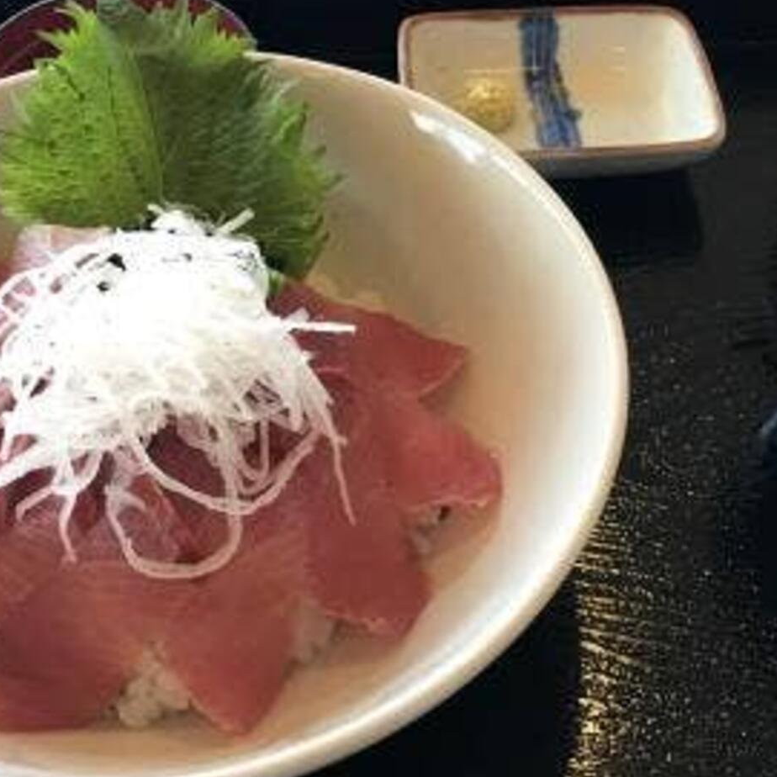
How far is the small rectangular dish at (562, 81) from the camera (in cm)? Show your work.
Edge pixels: (399, 81), (711, 67)
Physical span ≈ 9.5 cm
Apparent span = √((711 − 399)² + (81 − 67)²) = 312 px
Focal length ≈ 1510 px
Depth = focal length × physical span ÷ apparent span = 1510 × 9.5 ÷ 312 = 46.0 cm
